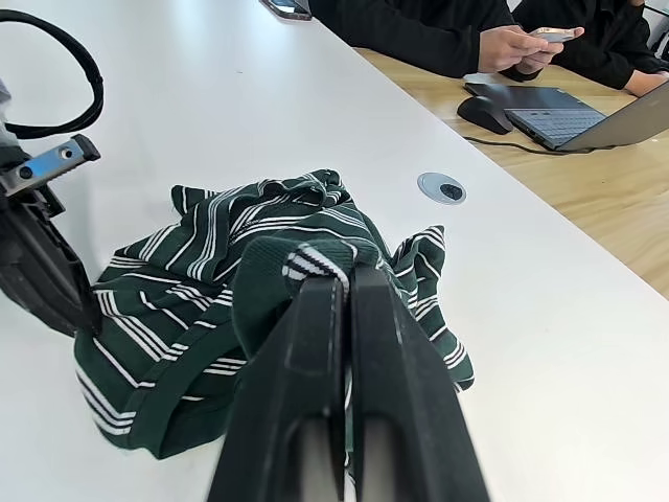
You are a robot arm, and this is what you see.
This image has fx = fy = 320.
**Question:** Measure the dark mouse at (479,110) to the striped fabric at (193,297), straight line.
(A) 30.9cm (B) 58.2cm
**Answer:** B

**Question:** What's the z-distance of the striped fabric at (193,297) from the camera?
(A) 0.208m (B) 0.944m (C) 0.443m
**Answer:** A

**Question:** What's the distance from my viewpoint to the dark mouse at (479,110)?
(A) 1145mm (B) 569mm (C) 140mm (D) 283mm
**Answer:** B

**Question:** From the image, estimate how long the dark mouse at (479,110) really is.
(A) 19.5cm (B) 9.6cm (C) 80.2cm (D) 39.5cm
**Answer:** B

